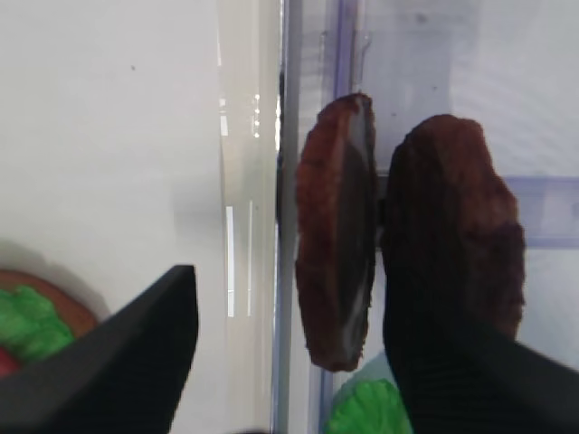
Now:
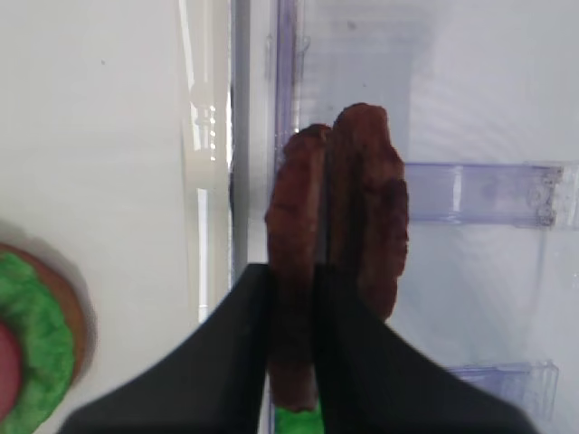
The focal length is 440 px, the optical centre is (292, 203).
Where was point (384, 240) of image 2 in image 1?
[493, 304]
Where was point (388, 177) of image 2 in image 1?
[500, 222]
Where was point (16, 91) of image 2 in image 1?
[32, 100]
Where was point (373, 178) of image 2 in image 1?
[478, 222]
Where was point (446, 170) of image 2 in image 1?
[531, 189]
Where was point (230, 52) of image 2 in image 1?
[277, 52]
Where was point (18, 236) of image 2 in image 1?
[37, 263]
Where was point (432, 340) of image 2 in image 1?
hidden
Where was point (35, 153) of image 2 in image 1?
[55, 170]
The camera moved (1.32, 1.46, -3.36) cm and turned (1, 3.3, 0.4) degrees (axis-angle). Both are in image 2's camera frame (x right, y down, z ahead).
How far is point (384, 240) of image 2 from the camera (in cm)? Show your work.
Same point in image 1: (493, 304)
Lens distortion: small
Corrected for the turn = (493, 304) rotated by (-1, -3.3, -0.4) degrees = (465, 308)
Parallax in x = 465 - 384 = 81 px
Pixels from centre = 465 - 292 = 173 px
Depth = (focal length * move right - pixels from centre * move ahead) / parallax = (440 * 1.32 - 173 * (-3.36)) / 81 = (580.8 - (-581.28)) / 81 = 1162.08 / 81 = 14.3 cm
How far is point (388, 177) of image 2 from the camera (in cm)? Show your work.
Same point in image 1: (500, 222)
Lens distortion: small
Corrected for the turn = (500, 222) rotated by (-1, -3.3, -0.4) degrees = (470, 228)
Parallax in x = 470 - 388 = 82 px
Pixels from centre = 470 - 292 = 178 px
Depth = (focal length * move right - pixels from centre * move ahead) / parallax = (440 * 1.32 - 178 * (-3.36)) / 82 = (580.8 - (-598.08)) / 82 = 1178.88 / 82 = 14.4 cm
